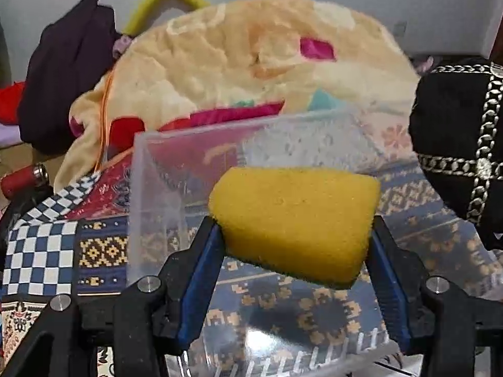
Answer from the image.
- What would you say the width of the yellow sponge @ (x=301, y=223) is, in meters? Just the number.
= 0.040
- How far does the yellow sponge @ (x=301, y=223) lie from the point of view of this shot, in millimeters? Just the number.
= 104
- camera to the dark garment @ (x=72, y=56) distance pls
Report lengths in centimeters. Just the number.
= 58.7
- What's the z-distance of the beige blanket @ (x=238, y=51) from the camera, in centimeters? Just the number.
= 67.1
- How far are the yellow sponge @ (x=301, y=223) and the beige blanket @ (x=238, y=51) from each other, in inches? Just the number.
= 24.6
